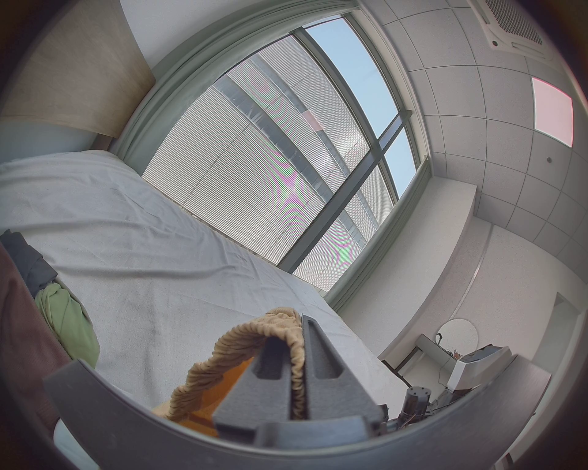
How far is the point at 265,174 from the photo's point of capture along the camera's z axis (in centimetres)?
114.9

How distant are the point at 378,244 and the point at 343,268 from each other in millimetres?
520

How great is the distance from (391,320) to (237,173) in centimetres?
215.2

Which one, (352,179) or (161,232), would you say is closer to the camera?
(161,232)

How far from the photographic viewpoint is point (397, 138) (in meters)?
1.65

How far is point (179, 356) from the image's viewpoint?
205mm

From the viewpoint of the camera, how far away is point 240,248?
1.06 meters

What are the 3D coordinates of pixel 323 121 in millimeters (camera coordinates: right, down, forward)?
(267, -1001, 1191)

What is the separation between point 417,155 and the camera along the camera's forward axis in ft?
6.31

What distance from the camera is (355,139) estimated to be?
1425 mm

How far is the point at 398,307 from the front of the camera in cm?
154.6

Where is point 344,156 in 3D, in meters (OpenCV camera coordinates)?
(0.518, -0.790, 1.437)

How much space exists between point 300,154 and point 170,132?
96.0 cm

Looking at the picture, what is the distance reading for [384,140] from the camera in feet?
4.92

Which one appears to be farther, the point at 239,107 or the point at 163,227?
the point at 239,107

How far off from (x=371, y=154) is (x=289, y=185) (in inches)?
40.94

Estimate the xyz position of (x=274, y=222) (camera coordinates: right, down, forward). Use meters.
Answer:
(-0.156, -0.113, 1.341)

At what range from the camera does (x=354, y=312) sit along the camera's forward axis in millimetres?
1829

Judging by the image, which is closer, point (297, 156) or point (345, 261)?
point (297, 156)

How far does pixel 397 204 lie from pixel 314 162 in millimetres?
1333

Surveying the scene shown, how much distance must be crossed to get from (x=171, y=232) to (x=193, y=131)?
28.31 inches

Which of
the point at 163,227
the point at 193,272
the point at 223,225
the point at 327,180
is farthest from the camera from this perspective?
the point at 327,180

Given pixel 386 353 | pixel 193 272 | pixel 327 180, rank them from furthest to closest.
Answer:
1. pixel 386 353
2. pixel 327 180
3. pixel 193 272
